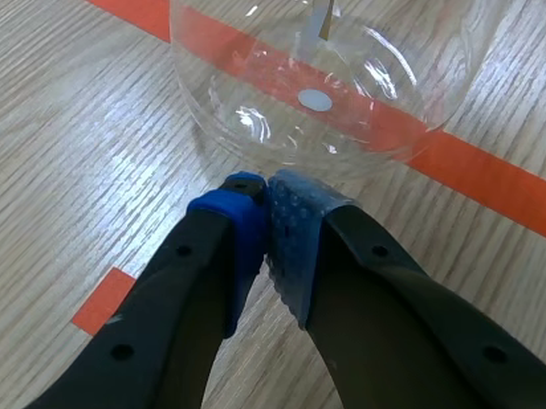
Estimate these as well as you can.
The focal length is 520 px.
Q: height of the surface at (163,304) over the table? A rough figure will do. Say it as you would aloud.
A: five centimetres
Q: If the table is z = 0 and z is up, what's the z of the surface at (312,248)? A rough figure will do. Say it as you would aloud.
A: three centimetres
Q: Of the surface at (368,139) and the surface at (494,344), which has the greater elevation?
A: the surface at (494,344)
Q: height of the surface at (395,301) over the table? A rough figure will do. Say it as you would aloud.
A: five centimetres
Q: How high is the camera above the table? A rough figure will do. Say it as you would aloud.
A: fifteen centimetres
